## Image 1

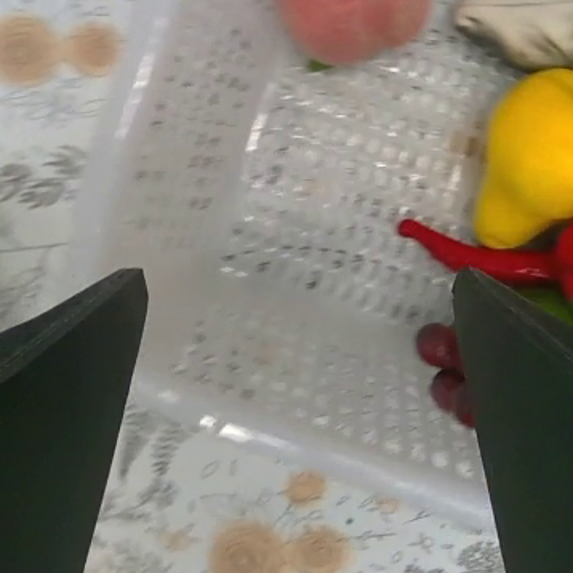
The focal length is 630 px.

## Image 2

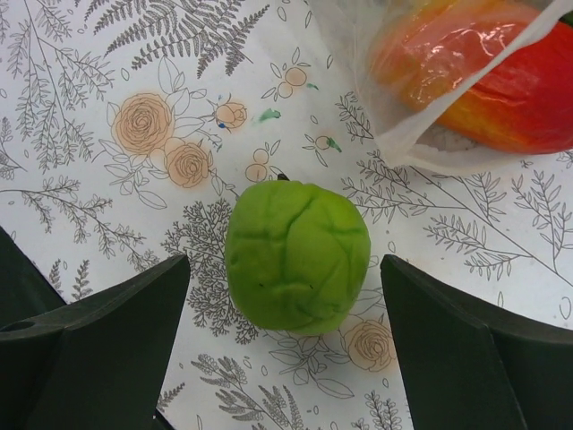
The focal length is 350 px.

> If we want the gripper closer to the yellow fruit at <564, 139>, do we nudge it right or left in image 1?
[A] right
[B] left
A
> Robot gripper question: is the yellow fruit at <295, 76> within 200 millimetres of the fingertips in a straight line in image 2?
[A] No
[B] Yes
B
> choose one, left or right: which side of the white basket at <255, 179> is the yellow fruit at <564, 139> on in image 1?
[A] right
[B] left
A
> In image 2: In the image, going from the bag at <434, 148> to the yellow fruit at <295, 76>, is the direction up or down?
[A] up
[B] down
A
